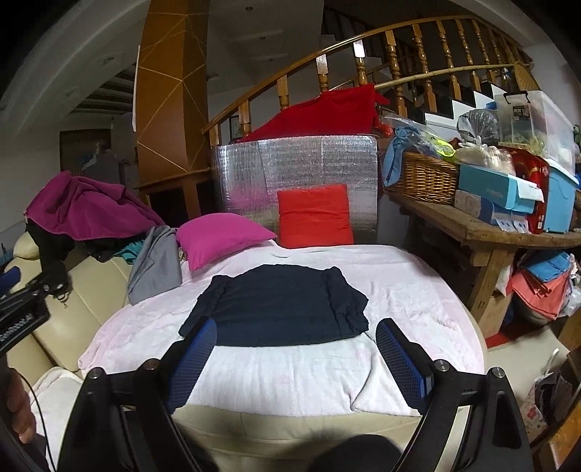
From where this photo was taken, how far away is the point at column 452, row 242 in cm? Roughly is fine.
95 cm, roughly.
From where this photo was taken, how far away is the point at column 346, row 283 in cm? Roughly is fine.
67 cm, roughly.
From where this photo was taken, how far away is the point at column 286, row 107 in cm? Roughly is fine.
115 cm, roughly.
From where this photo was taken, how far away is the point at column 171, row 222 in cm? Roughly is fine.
120 cm, roughly.
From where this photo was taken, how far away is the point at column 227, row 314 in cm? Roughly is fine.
56 cm, roughly.
